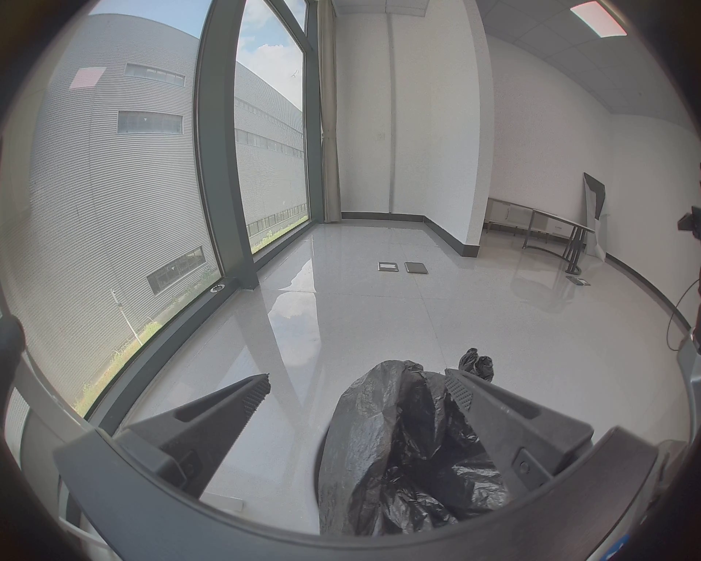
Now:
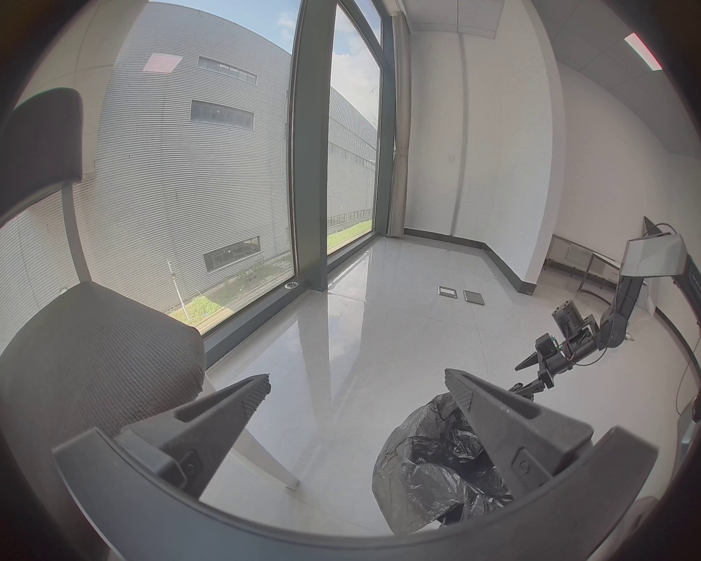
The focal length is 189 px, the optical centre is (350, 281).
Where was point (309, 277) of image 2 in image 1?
[237, 276]
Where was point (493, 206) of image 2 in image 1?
[428, 178]
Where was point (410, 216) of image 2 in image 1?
[345, 199]
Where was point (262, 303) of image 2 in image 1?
[188, 314]
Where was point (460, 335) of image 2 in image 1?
[404, 308]
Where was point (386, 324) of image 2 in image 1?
[323, 310]
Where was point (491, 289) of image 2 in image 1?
[433, 258]
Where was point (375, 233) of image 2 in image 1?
[311, 221]
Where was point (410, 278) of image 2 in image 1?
[348, 260]
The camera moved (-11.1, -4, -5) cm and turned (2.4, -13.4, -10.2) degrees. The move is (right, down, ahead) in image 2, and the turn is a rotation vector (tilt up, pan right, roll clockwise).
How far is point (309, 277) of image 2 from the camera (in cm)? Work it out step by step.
Match in image 1: (237, 276)
Lens distortion: too large to triangulate
Estimated depth ≈ 98.9 cm
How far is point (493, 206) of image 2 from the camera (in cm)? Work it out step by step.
Match in image 1: (428, 178)
Lens distortion: too large to triangulate
Estimated depth ≈ 174.9 cm
